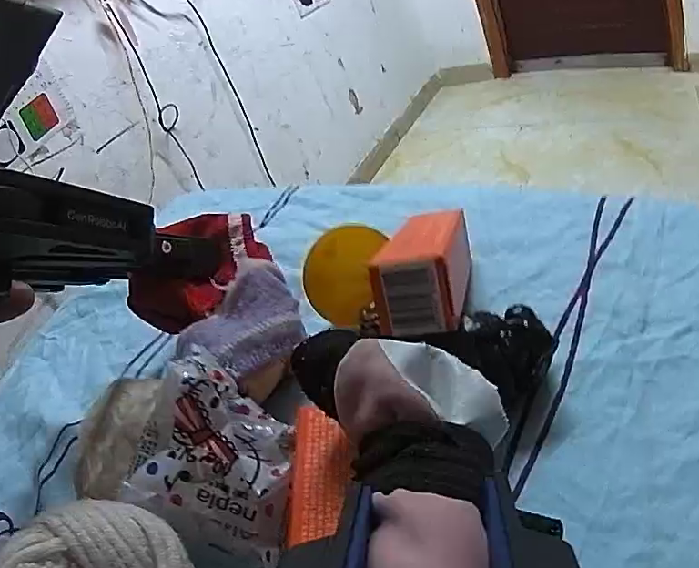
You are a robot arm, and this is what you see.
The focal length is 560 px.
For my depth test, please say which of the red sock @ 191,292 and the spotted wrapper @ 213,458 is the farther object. I think the red sock.
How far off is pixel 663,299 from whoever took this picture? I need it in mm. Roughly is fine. Maybe 191 millimeters.
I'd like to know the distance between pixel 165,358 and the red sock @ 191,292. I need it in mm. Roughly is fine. Somewhere around 58 millimeters.
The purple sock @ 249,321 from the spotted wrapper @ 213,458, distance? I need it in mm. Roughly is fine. Roughly 64 millimeters in a straight line.
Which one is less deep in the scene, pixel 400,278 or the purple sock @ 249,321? Pixel 400,278 is closer.
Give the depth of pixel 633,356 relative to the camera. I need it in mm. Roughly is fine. Its depth is about 178 millimeters.
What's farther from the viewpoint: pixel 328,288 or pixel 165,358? Pixel 165,358.
